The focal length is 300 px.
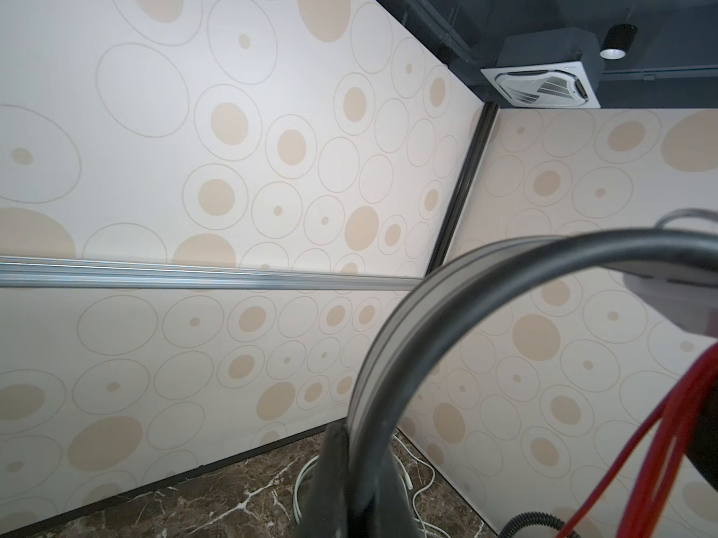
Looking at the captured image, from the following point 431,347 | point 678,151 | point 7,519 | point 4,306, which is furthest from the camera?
point 678,151

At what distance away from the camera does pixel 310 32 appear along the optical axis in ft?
1.65

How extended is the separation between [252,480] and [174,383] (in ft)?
0.88

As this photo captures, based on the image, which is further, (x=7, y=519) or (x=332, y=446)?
(x=7, y=519)

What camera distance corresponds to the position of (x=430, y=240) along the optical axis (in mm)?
910

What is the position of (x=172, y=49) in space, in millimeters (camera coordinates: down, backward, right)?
(-279, -403, -254)

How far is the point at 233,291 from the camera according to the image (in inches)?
22.91

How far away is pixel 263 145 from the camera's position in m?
0.52

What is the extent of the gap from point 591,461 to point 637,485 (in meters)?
0.73

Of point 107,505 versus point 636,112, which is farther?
point 636,112

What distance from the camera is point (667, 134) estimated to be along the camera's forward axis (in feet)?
1.97

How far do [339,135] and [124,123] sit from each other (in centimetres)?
35.0

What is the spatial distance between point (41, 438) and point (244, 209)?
0.47 metres

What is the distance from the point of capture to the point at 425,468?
0.83m

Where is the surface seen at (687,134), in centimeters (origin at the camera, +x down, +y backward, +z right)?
(-23.7, -57.9, 61.6)

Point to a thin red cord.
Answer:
[653,447]

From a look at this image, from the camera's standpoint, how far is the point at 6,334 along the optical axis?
39.8 centimetres

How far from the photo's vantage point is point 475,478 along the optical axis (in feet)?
2.74
